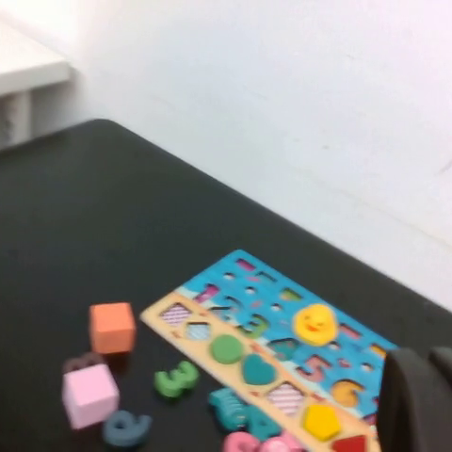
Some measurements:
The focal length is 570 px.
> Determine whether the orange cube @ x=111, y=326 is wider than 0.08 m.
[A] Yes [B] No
[B] No
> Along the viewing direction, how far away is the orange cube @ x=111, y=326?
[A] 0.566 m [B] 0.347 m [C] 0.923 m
[A] 0.566 m
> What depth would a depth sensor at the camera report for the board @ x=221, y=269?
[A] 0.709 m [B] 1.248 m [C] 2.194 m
[A] 0.709 m
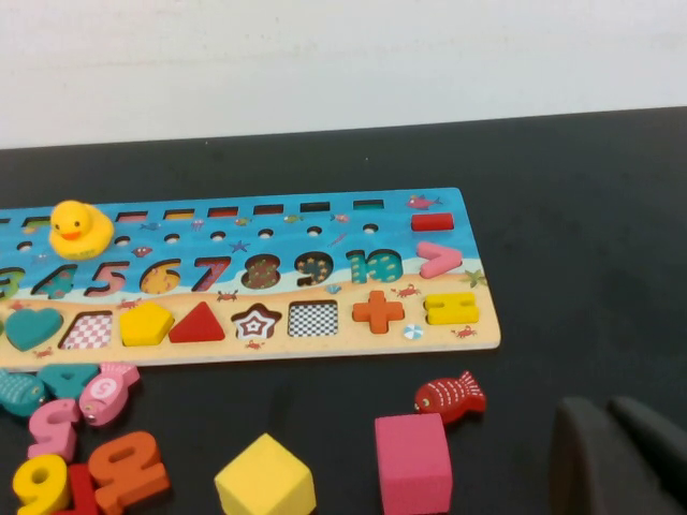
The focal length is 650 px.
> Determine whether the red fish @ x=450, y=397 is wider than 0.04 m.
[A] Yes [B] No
[B] No
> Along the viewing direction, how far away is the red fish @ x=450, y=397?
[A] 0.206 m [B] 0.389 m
[B] 0.389 m
